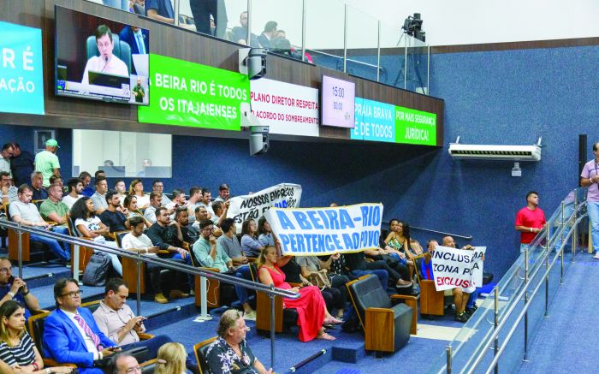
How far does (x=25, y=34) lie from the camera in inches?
218

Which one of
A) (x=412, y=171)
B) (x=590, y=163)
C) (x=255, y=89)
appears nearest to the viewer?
(x=255, y=89)

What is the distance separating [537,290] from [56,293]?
5.14 metres

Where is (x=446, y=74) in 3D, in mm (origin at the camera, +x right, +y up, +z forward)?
(3184, 2432, 15039)

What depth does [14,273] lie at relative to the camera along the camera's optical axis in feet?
28.0

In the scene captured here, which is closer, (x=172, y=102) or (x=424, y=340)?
(x=172, y=102)

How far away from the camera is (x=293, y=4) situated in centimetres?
963

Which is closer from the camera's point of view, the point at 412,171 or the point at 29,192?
the point at 29,192

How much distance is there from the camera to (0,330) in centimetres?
528

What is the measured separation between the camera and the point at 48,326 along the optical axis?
19.0 ft

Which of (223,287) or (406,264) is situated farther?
(406,264)

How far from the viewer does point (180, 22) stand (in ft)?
24.1

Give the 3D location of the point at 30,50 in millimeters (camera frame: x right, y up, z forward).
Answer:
(-2164, 1094, 5574)

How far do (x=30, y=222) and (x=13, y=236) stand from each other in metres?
0.58

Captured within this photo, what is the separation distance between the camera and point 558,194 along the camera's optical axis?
46.3 feet

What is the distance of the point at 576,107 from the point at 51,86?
1118 cm

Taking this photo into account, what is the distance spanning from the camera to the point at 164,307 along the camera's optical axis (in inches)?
337

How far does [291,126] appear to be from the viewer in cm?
916

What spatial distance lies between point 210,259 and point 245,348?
2902mm

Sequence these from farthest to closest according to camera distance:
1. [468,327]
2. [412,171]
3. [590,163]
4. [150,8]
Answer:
1. [412,171]
2. [590,163]
3. [150,8]
4. [468,327]

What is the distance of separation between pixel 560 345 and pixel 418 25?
29.6 feet

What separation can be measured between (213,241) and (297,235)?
1272 mm

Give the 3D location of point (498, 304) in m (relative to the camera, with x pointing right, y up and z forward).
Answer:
(1.82, -1.07, 6.33)
